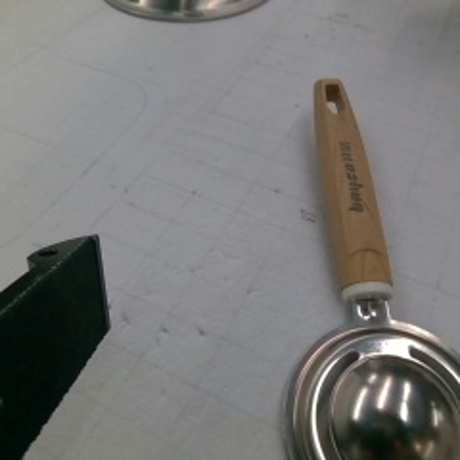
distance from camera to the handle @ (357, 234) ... 17 centimeters
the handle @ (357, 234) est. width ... 2 centimeters
